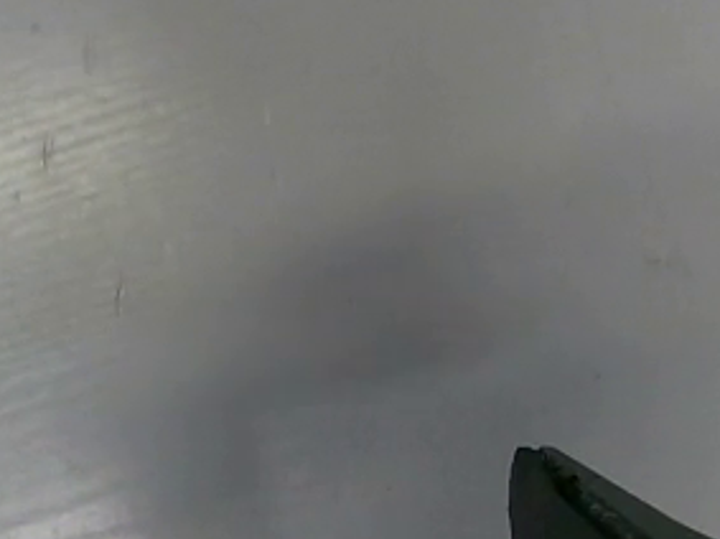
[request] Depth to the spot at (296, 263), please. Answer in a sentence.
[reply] I'd say 25.9cm.
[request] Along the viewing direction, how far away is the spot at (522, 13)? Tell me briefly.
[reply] Approximately 26.5cm.
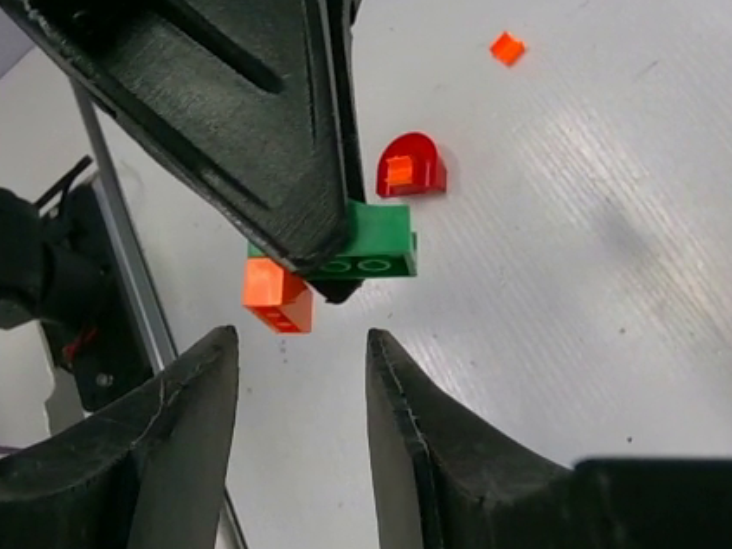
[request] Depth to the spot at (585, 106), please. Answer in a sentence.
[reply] I'd say 43.0cm.
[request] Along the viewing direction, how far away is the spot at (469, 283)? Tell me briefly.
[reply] Approximately 43.5cm.
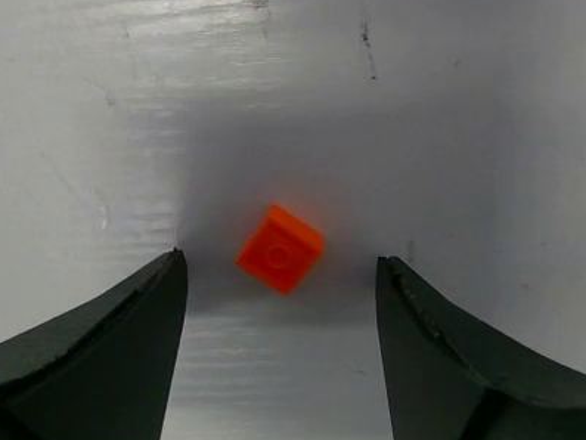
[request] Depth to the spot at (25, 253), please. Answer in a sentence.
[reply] I'd say 15.6cm.
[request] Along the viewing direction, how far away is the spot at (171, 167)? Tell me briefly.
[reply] Approximately 14.4cm.
